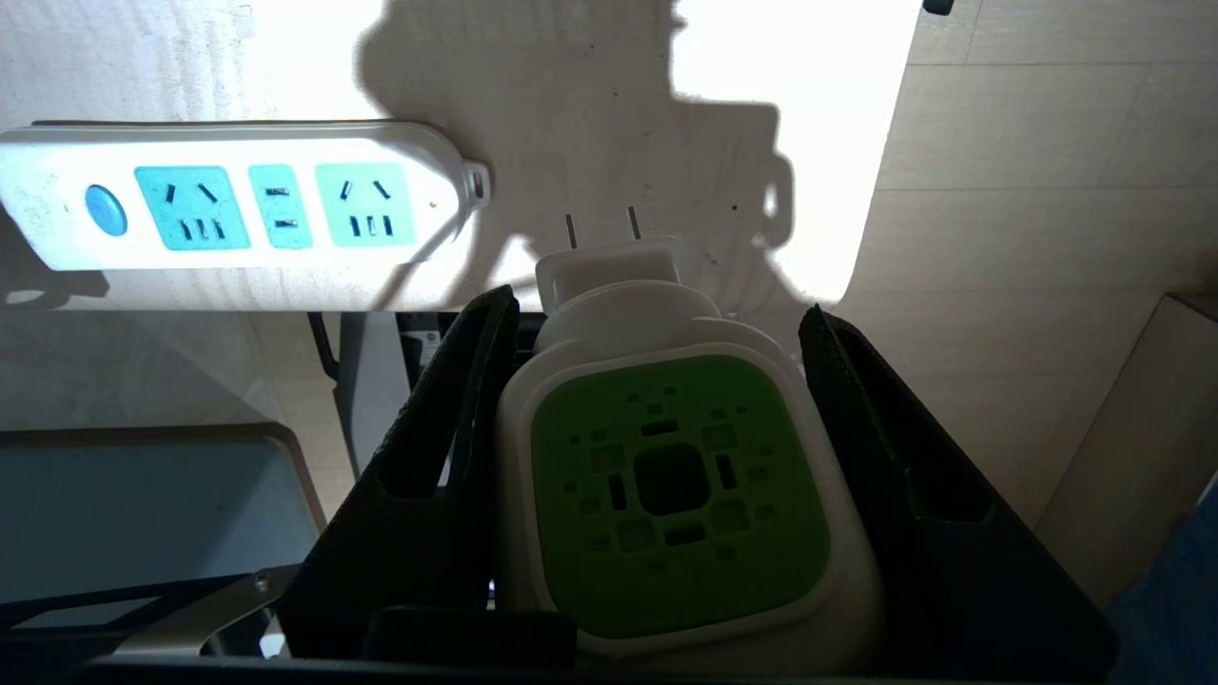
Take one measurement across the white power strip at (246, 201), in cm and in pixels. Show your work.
Actual size ≈ 6.1 cm
Edges: (245, 126), (247, 268)
Size in pixels = √((247 - 245)² + (268 - 126)²) = 142 px
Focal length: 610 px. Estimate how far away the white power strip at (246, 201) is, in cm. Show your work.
Depth = focal length · actual size / size in pixels = 610 · 6.1 / 142 = 26.2 cm
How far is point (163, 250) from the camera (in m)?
0.265
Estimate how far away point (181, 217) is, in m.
0.258
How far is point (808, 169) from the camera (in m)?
0.268
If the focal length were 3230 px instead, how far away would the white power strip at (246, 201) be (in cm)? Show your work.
Depth = focal length · actual size / size in pixels = 3230 · 6.1 / 142 = 138.8 cm
